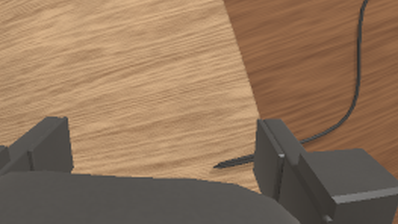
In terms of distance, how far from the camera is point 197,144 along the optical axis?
24.0 cm

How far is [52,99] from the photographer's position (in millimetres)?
227

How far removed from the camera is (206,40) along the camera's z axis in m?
0.217

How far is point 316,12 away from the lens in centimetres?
21.3

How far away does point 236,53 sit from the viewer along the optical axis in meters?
0.220

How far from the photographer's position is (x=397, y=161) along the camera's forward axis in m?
0.251

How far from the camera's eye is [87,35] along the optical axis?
0.702 ft
